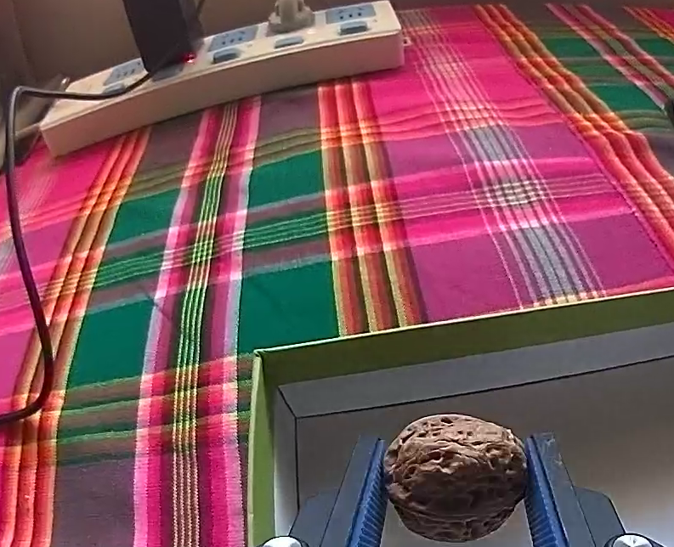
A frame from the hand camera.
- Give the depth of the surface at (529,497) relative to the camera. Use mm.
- Approx. 96mm.
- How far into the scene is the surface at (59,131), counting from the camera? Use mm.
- Approx. 320mm.
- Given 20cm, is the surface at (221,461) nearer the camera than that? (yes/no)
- Yes.
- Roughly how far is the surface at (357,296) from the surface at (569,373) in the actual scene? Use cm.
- Approx. 8cm.
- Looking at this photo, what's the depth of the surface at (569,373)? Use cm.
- Approx. 14cm.
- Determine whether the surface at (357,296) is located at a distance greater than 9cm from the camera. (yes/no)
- Yes.
